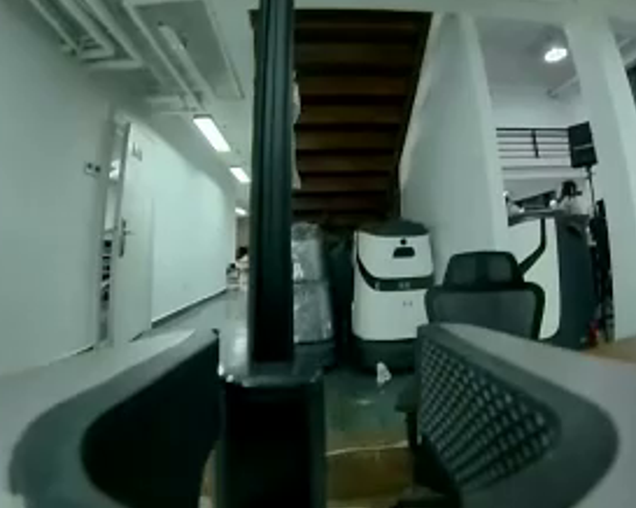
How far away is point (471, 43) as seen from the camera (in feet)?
6.034

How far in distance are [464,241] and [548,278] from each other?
617 mm

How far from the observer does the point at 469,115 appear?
196.4cm

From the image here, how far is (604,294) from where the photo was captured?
7.912 feet

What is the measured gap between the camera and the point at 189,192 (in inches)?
178.78

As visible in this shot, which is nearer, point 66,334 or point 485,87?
point 485,87

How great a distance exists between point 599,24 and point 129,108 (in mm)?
4062

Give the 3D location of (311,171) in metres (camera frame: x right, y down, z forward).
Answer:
(-0.063, -0.758, 3.201)

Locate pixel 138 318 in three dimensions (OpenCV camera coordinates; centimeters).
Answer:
(-178.0, 71.4, 342.4)

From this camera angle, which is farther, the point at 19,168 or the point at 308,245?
the point at 308,245

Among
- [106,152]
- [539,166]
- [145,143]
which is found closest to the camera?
[106,152]

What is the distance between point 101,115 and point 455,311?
3003 mm

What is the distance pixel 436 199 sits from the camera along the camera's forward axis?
258.7 cm

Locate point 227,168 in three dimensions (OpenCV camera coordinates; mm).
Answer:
(-1240, -1118, 4581)

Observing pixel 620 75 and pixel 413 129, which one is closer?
pixel 620 75

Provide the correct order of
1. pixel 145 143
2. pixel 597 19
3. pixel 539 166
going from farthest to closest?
pixel 539 166 > pixel 145 143 > pixel 597 19

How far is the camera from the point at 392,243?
2.507 meters

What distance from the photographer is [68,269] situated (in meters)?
2.343

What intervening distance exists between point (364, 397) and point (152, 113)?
11.429ft

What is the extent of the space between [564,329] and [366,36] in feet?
7.985

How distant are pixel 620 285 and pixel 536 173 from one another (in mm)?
5182

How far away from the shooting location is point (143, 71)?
287.9 centimetres

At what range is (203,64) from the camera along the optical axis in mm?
2629
